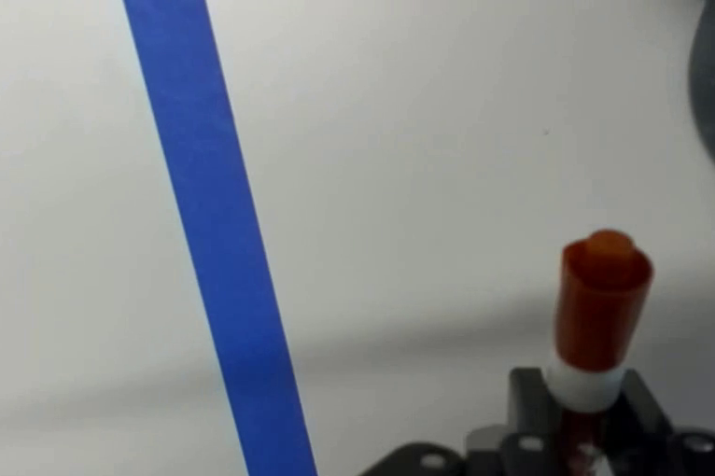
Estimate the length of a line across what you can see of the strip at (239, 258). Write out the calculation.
Actual span ≈ 2.3 cm
Edges: (194, 270), (265, 252)
Span in pixels = √((265 - 194)² + (270 - 252)²) = 73 px
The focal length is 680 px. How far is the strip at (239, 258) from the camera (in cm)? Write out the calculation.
Distance = focal length × actual span / span in pixels = 680 × 2.3 / 73 = 21.4 cm
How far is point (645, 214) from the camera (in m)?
0.226
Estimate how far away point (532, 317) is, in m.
0.232
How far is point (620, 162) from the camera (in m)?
0.221
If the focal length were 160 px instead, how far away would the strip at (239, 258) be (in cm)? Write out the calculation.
Distance = focal length × actual span / span in pixels = 160 × 2.3 / 73 = 5.0 cm
